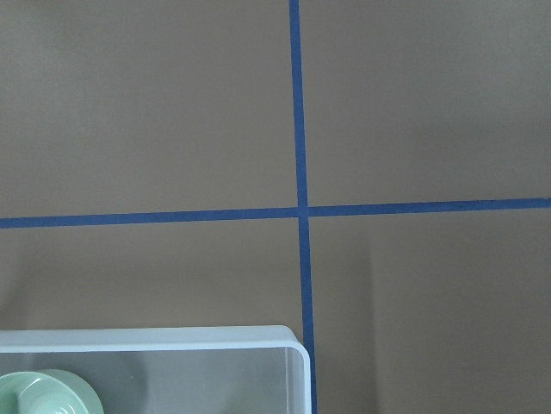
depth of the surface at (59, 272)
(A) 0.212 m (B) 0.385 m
(B)

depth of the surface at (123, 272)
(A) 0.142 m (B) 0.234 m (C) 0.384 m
(C)

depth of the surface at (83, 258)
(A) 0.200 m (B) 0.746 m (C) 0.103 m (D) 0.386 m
(D)

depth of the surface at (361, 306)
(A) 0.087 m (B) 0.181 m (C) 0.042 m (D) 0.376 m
(D)

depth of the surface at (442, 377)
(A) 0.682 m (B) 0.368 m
(B)

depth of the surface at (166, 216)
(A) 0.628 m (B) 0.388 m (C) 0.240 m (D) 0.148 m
(B)

